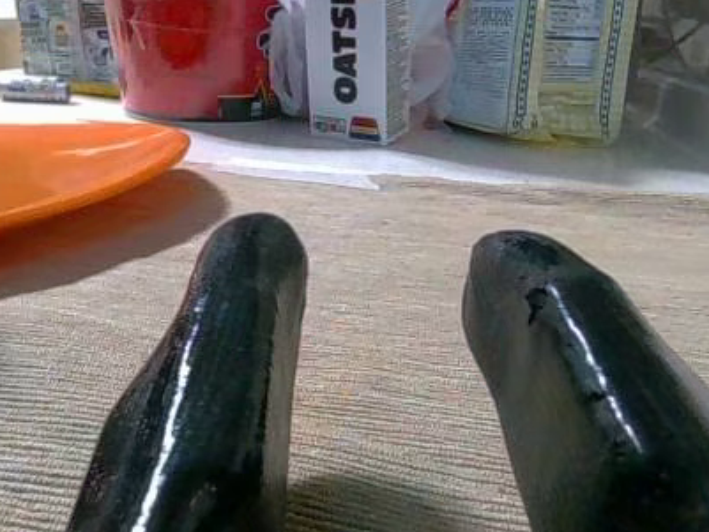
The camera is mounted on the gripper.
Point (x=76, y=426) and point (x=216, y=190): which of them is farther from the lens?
point (x=216, y=190)
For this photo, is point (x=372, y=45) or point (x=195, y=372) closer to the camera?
point (x=195, y=372)
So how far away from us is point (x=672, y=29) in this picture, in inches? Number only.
19.2
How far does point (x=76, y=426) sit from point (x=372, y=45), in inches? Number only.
11.0
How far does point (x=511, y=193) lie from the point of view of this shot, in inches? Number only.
10.6
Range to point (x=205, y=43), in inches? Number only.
15.3
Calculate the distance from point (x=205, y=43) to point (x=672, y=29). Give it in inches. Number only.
12.6
